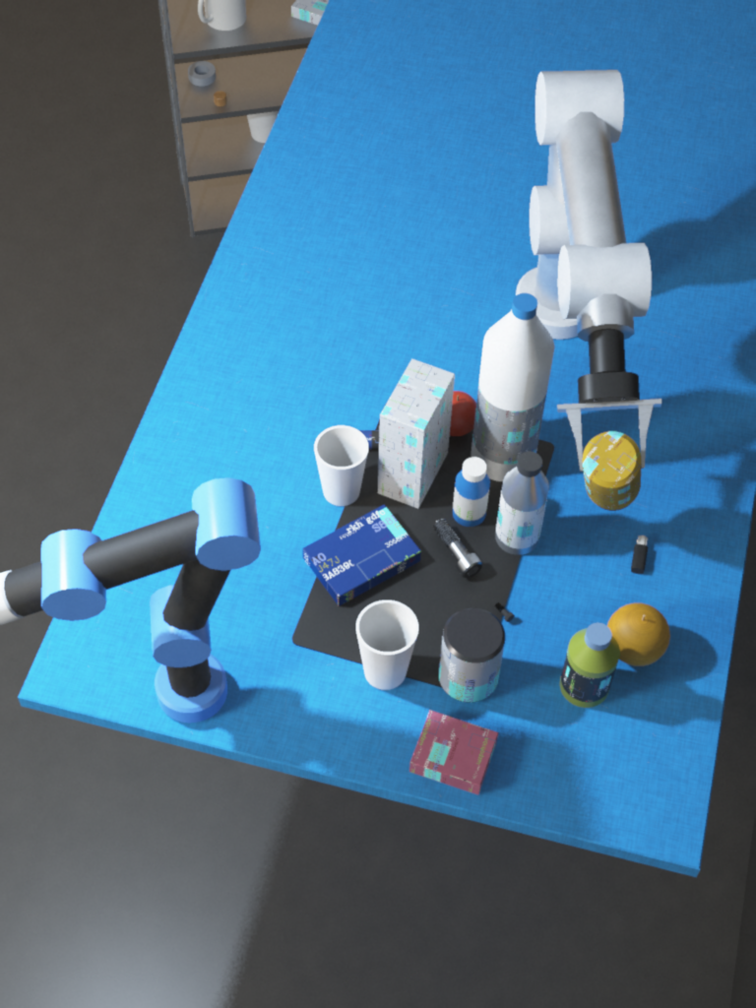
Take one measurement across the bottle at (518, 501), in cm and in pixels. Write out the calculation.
True size ~ 5.7 cm
Endpoints: (500, 499), (545, 506)
Size in pixels = sqrt((545 - 500)**2 + (506 - 499)**2) = 46 px
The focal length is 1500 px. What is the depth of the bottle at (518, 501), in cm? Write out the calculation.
Distance from the camera = focal length * true size / size in pixels = 1500 * 5.7 / 46 = 185.9 cm
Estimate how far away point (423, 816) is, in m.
2.688
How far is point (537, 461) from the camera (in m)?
1.845
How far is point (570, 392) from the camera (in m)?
2.127
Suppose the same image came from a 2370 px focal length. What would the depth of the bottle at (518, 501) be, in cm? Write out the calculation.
Distance from the camera = focal length * true size / size in pixels = 2370 * 5.7 / 46 = 293.7 cm
